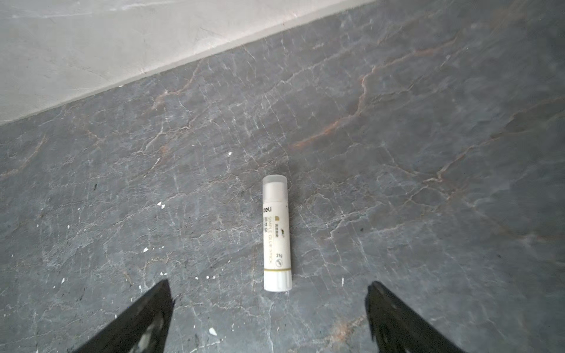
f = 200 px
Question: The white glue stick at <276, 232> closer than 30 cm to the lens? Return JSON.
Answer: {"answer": true}

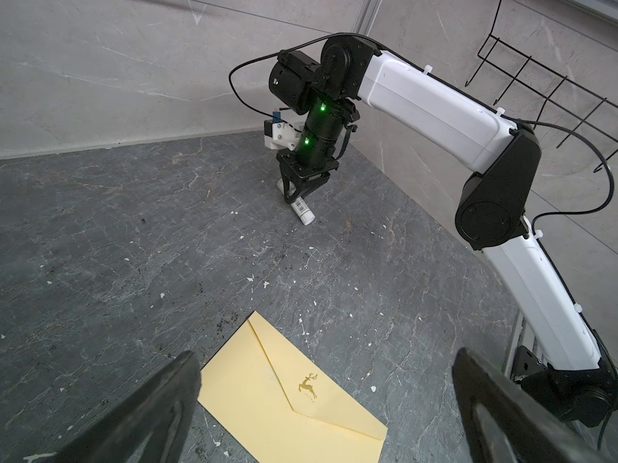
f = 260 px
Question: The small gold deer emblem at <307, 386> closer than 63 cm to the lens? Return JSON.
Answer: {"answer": true}

